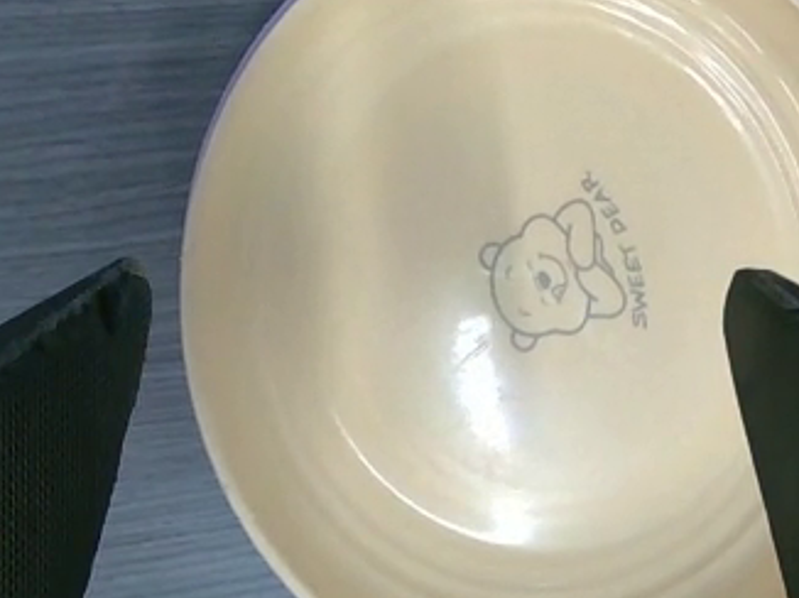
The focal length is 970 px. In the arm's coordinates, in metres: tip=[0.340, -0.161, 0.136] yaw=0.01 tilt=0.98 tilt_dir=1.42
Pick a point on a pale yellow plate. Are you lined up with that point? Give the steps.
Pale yellow plate: at (501, 155)
Spot straight below the gripper: (360, 271)
Offset right in the image ≈ 0.037 m
Offset up in the image ≈ 0.031 m
Image right, in the arm's axes = (cos(yaw), sin(yaw)) = (cos(0.01), sin(0.01)) = (1.000, 0.010)
Image up, in the arm's axes = (-sin(yaw), cos(yaw)) = (-0.010, 1.000)
Move = offset right × image right + offset up × image up = 0.037 × (1.000, 0.010) + 0.031 × (-0.010, 1.000) = (0.037, 0.031) m
Target = tip + move = (0.340, -0.161) + (0.037, 0.031) = (0.377, -0.130) m
Length of the move = √(0.037² + 0.031²) = 0.048 m
Lined up (within 0.02 m)? 0.048 ≥ 0.02, so no
